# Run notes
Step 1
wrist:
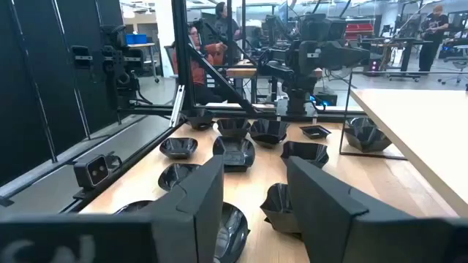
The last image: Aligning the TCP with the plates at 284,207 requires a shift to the right.
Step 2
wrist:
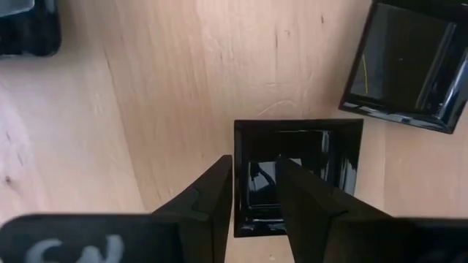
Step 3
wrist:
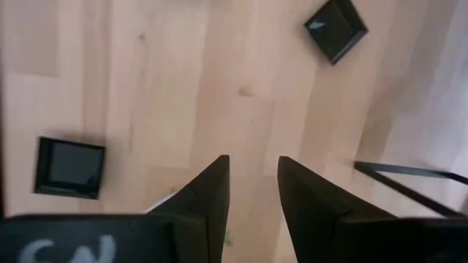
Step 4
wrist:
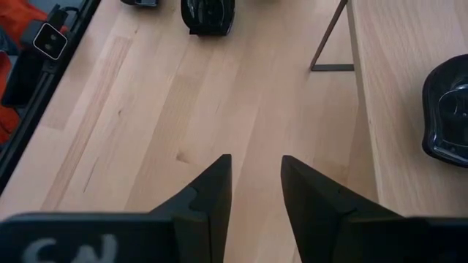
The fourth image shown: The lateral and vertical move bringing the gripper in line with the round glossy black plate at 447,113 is 13.4 centimeters right and 1.0 centimeters up.
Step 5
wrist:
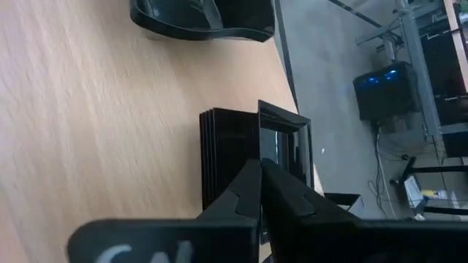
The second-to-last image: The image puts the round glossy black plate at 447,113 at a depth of 16.0 centimeters.
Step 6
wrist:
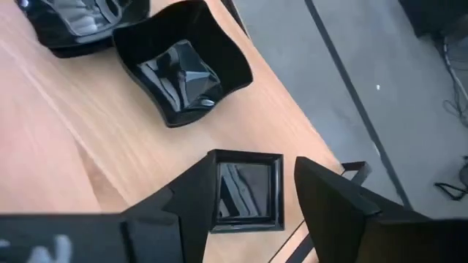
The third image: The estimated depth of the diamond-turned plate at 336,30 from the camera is 28.1 centimeters.
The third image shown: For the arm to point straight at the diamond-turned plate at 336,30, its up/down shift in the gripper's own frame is 7.0 centimeters up.
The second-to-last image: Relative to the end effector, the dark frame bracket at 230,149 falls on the left.
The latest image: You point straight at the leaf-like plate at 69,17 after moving 13.0 centimeters left and 7.2 centimeters up.
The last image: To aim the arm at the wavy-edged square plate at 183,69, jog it 5.5 centimeters left and 3.2 centimeters up.
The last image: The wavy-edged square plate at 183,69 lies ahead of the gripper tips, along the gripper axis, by 11.5 centimeters.
